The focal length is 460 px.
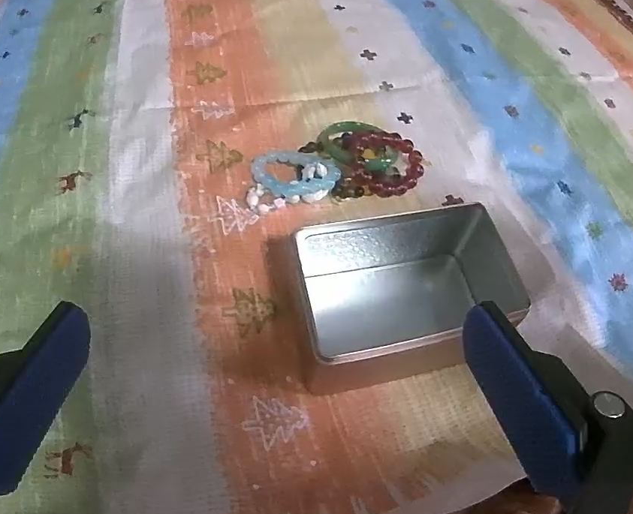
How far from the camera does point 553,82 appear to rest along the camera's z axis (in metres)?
0.519

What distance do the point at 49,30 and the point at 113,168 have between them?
0.303m

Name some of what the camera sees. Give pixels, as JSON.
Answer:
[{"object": "green bangle", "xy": [354, 145]}]

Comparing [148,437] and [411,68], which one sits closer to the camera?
[148,437]

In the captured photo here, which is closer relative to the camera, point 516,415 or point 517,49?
point 516,415

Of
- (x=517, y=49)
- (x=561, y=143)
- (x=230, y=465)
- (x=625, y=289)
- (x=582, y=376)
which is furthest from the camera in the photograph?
(x=517, y=49)

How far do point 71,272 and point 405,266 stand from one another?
25.6 centimetres

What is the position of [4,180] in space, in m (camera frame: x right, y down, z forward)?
(-0.294, -0.062, 0.360)

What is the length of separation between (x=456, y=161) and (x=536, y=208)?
0.090m

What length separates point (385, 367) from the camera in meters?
0.275

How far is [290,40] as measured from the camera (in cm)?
50.9

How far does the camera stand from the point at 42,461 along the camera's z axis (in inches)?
9.58

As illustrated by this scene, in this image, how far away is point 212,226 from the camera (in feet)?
1.172

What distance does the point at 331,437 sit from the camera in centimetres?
28.3

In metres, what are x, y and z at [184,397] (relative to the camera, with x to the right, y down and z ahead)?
(-0.083, 0.094, 0.283)

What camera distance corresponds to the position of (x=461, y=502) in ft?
0.675

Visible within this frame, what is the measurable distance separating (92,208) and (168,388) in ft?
0.564

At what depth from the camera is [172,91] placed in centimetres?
44.0
